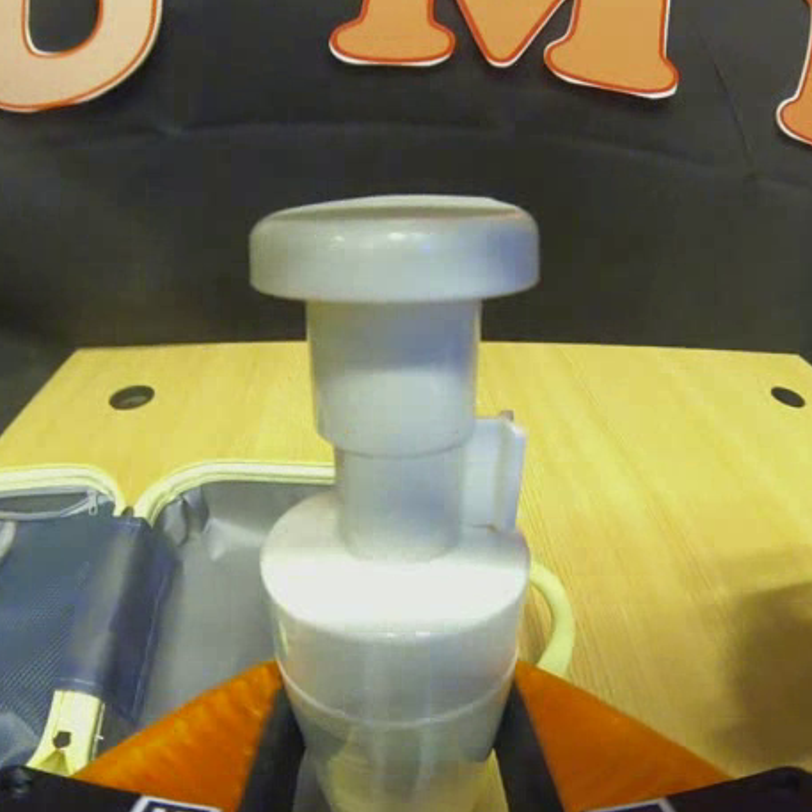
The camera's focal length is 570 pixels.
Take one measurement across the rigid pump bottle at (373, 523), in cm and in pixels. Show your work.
True span ≈ 4.3 cm
Opposite edges: (276, 523), (514, 523)
Span in pixels = 514 - 276 = 238 px
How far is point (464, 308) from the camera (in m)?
0.075
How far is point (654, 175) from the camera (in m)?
0.558
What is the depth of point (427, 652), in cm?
8.5
